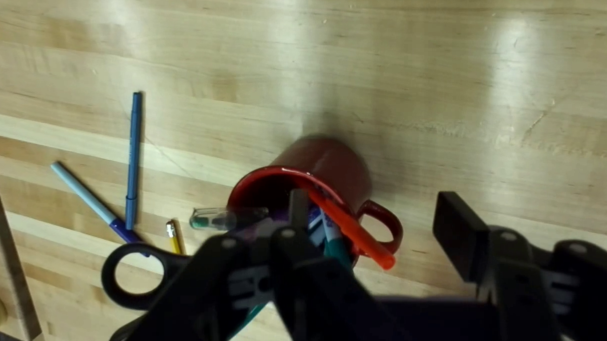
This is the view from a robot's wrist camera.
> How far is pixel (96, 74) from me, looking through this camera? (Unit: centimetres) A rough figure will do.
roughly 34 centimetres
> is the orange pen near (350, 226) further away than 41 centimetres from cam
no
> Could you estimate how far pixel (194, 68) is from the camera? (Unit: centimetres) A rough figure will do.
roughly 30 centimetres
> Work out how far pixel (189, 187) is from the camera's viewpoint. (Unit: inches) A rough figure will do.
roughly 14 inches
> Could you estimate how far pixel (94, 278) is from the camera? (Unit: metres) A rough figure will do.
roughly 0.46 metres
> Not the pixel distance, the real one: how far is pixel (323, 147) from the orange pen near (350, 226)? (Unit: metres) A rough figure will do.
roughly 0.08 metres
